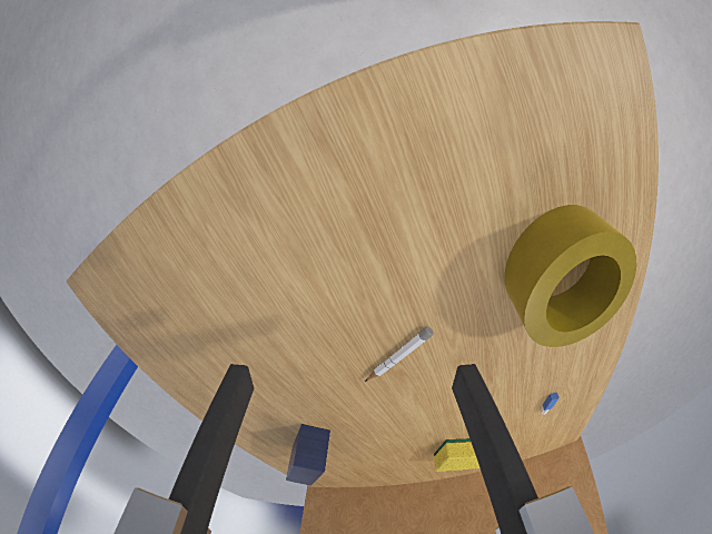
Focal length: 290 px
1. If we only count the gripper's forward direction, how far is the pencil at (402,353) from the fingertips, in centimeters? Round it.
12 centimeters
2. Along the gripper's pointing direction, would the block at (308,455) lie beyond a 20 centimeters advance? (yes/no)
no
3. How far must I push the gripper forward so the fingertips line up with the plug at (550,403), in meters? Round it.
0.12 meters
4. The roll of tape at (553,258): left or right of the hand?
right
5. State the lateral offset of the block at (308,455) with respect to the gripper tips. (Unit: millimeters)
66 millimeters to the left
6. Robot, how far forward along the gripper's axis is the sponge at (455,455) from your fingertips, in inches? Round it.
5 inches
